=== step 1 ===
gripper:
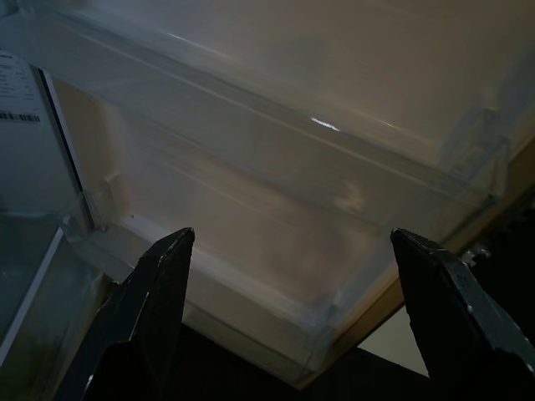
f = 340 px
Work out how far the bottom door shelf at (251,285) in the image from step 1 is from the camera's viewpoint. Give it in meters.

0.494 m

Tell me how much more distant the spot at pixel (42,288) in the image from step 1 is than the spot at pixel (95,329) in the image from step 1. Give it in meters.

0.442 m

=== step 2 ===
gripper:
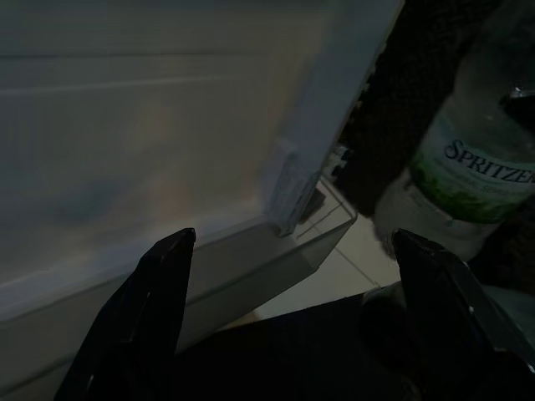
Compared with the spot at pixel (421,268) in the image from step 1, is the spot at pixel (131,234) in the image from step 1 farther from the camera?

yes

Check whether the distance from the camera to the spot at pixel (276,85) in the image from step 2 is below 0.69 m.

yes

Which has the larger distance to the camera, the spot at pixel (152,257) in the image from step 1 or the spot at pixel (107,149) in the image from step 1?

the spot at pixel (107,149) in the image from step 1

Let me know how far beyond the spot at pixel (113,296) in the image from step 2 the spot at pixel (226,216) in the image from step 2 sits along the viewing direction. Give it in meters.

0.321 m

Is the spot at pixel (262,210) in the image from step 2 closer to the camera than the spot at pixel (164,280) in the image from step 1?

no

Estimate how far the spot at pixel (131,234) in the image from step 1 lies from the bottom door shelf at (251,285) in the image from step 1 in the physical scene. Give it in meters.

0.227 m

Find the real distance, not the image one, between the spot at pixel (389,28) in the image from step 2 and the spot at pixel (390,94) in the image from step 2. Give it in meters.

0.626 m

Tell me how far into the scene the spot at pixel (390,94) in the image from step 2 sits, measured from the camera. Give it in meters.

0.868 m

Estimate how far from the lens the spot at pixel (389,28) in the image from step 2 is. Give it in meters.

0.285 m

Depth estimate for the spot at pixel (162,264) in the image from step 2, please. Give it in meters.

0.086 m

